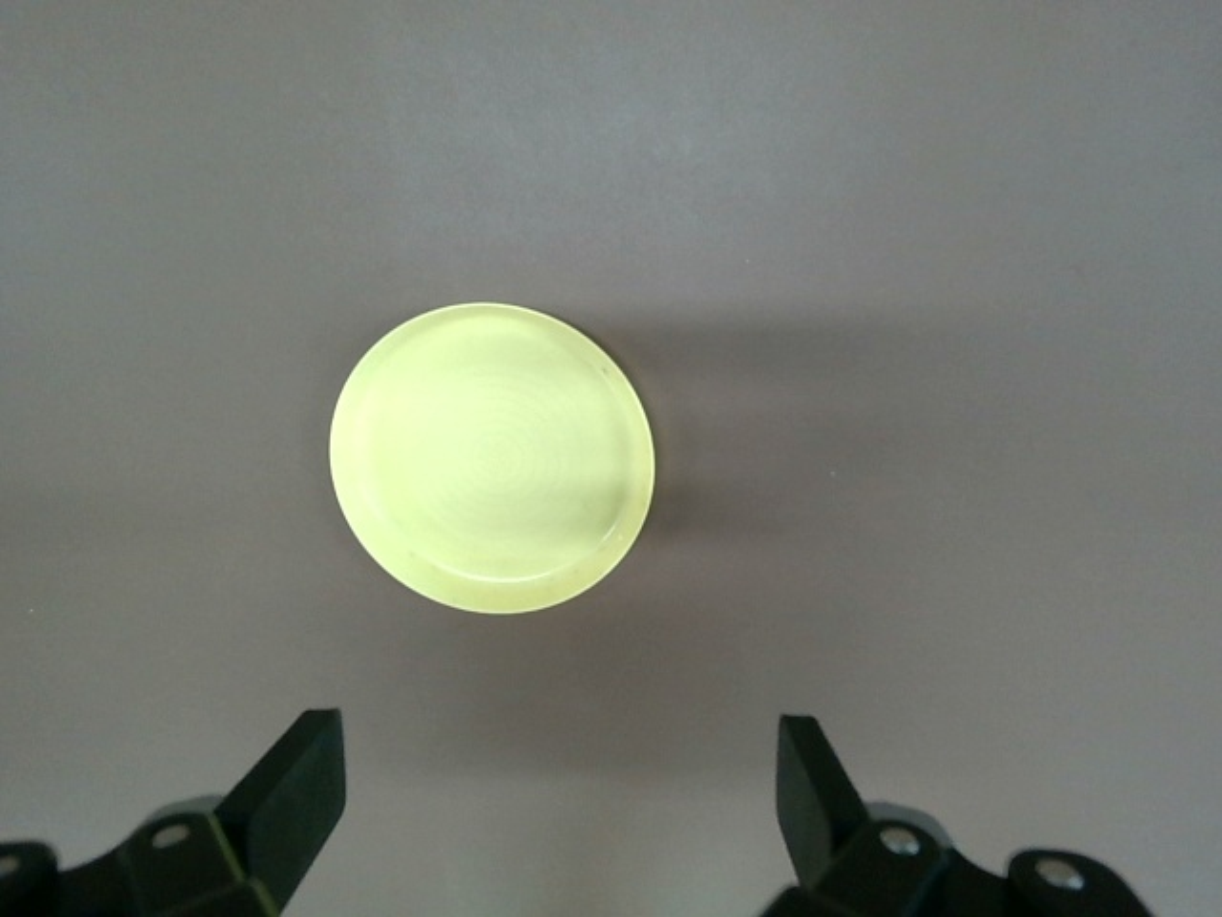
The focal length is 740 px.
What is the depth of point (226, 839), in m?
0.11
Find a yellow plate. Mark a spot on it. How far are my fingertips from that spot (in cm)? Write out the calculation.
Where the fingertips would meet: pixel (567, 730), depth ~ 16.4 cm
Yellow plate: pixel (493, 447), depth ~ 43.4 cm
Ahead = object depth - fingertip depth = 43.4 - 16.4 = 27.0 cm
Right of the fingertips ~ -6.1 cm
Down from the fingertips ~ -6.8 cm
Straight-line distance = sqrt(ahead**2 + right**2 + down**2) = sqrt(27.0**2 + (-6.1)**2 + (-6.8)**2) = 28.5 cm
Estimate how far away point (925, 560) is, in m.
0.45
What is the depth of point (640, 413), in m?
0.42
